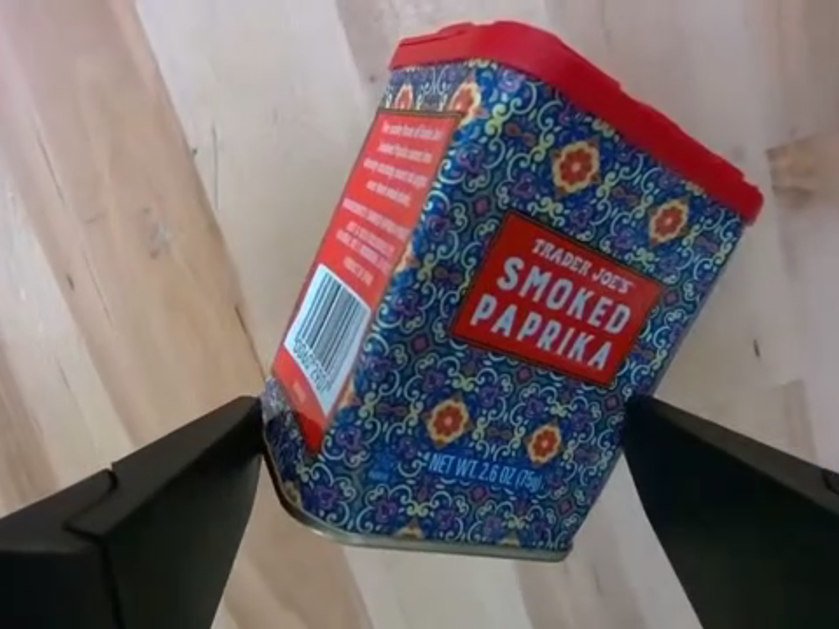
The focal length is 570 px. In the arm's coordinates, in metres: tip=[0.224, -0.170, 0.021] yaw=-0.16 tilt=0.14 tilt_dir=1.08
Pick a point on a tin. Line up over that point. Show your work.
Tin: at (514, 297)
Going straight down, the gripper lands at: (448, 418)
Offset right in the picture ~ 0.008 m
Offset up in the picture ~ 0.027 m
Picture right, in the arm's axes = (cos(yaw), sin(yaw)) = (cos(-0.16), sin(-0.16)) = (0.987, -0.159)
Picture up, in the arm's axes = (-sin(yaw), cos(yaw)) = (0.159, 0.987)
Move = offset right * picture right + offset up * picture up = 0.008 * (0.987, -0.159) + 0.027 * (0.159, 0.987) = (0.012, 0.025) m
New position = tip + move = (0.224, -0.170) + (0.012, 0.025) = (0.236, -0.145) m
Distance to move = sqrt(0.012**2 + 0.025**2) = 0.028 m
Lined up before moving (within 0.02 m)? 0.028 >= 0.02, so no
